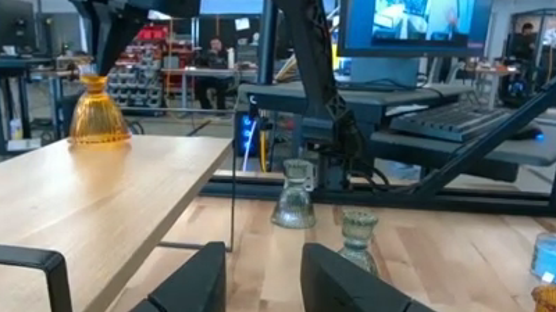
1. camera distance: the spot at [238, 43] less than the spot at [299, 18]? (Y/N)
N
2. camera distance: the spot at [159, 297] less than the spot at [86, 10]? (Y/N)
Y
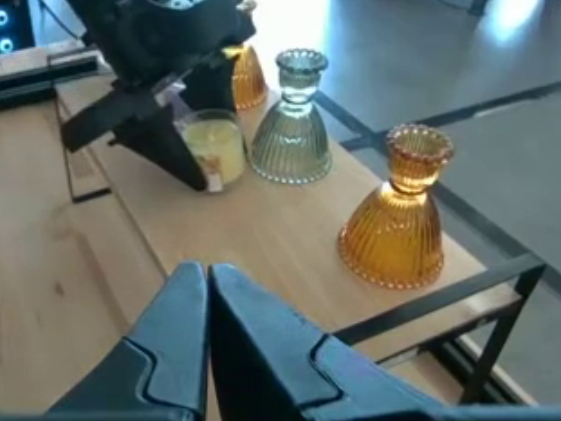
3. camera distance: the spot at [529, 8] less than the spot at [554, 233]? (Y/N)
N
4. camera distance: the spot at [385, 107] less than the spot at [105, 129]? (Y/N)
N
